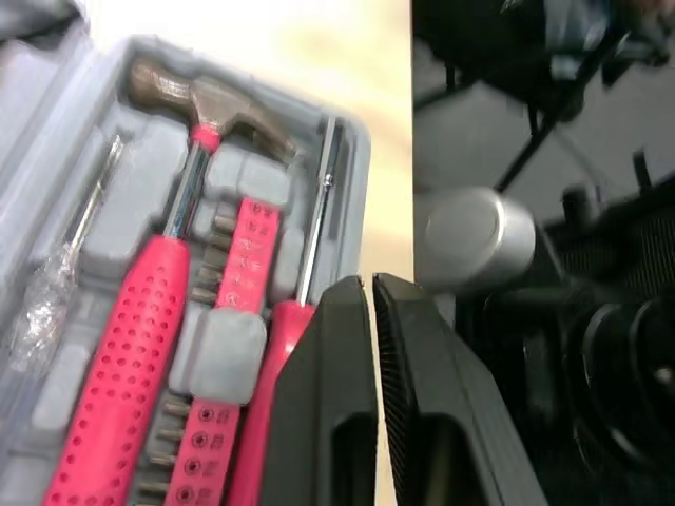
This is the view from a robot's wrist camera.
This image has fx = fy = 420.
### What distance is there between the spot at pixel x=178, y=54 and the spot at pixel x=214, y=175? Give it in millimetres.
59 mm

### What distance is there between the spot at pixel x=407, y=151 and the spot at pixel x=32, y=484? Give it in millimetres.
210 mm

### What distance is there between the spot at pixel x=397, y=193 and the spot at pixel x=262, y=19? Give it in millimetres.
121 mm

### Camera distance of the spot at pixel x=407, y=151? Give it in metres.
0.230 m

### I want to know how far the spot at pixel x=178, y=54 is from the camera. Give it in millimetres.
174 mm

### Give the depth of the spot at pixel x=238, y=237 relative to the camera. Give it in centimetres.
15.8 cm

